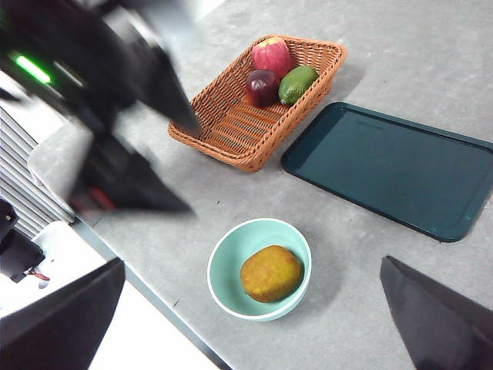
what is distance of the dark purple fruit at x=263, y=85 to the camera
23 inches.
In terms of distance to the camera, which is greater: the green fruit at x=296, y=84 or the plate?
The green fruit.
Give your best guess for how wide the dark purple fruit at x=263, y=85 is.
2 inches.
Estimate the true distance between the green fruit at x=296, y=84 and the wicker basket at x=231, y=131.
5 inches.
